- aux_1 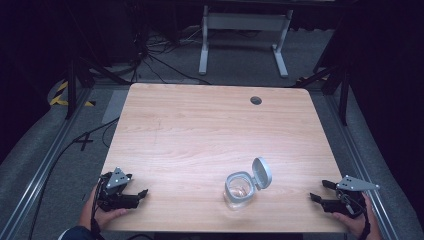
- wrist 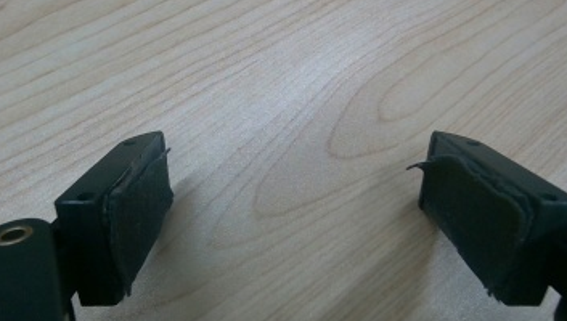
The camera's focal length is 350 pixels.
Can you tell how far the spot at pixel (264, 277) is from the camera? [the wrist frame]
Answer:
9.4 centimetres.
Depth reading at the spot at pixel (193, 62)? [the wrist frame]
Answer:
12.4 centimetres.
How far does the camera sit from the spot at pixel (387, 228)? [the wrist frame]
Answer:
10.1 centimetres.
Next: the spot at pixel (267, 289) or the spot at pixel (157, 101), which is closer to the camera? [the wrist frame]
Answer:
The spot at pixel (267, 289).
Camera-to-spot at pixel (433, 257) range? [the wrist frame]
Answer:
9.8 centimetres.
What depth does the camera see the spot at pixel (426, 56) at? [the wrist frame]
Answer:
12.9 centimetres.
